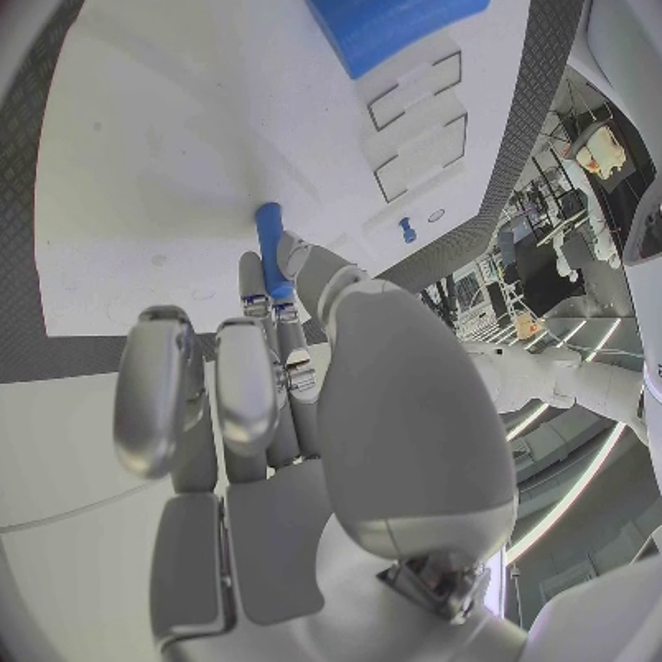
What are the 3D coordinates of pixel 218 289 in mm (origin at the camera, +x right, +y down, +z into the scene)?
(-113, -33, 204)

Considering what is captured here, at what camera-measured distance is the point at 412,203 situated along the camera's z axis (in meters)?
0.192

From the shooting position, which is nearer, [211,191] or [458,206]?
[211,191]

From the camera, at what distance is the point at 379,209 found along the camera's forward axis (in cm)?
19.2

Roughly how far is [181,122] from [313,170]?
0.266 feet

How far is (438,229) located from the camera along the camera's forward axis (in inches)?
10.95

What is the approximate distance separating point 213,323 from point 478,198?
37.5 centimetres

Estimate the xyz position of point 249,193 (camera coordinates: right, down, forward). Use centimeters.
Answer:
(-5.1, -6.8, 12.3)

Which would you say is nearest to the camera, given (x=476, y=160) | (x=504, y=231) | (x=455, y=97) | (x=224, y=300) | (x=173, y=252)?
(x=455, y=97)

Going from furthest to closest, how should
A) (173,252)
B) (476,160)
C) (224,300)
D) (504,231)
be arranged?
1. (504,231)
2. (224,300)
3. (476,160)
4. (173,252)

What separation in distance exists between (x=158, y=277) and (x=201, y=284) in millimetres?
42

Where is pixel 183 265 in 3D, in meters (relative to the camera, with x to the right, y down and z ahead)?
(-0.117, -0.040, 0.151)

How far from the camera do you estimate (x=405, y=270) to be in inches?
16.23

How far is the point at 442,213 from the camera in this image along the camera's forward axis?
228mm

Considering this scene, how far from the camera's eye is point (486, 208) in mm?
280

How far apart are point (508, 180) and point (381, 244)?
206mm

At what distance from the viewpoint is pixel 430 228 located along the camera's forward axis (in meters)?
0.263

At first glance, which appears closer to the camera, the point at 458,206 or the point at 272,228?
the point at 272,228

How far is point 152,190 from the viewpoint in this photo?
86 millimetres

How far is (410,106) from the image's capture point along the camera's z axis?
0.090 m

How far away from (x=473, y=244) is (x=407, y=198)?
37.5 cm

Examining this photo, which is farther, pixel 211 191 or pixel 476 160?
pixel 476 160

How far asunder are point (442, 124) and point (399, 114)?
0.030m
